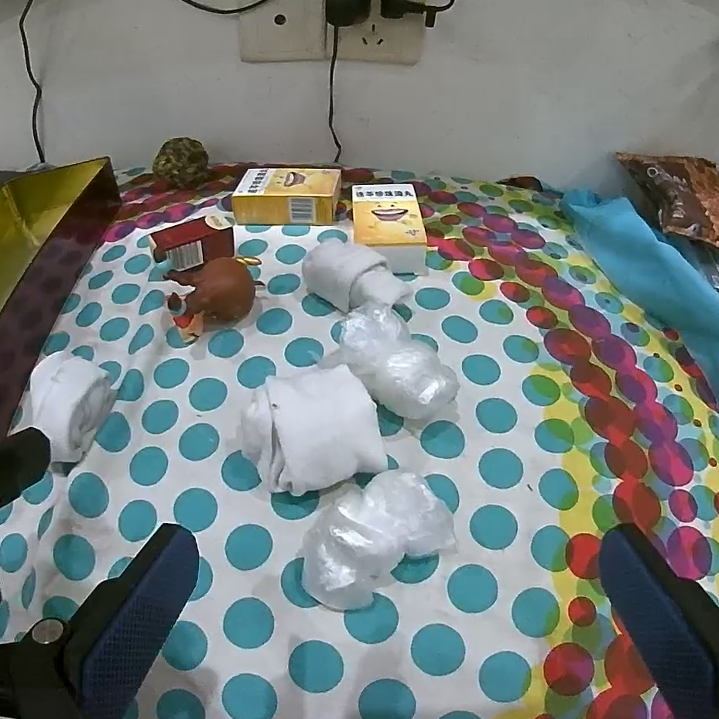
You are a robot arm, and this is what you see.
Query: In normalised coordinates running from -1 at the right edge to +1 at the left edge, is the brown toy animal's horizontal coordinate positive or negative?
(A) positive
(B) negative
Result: A
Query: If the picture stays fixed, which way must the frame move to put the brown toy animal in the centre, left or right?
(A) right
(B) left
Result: B
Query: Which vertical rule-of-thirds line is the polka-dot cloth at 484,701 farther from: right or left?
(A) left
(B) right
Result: A
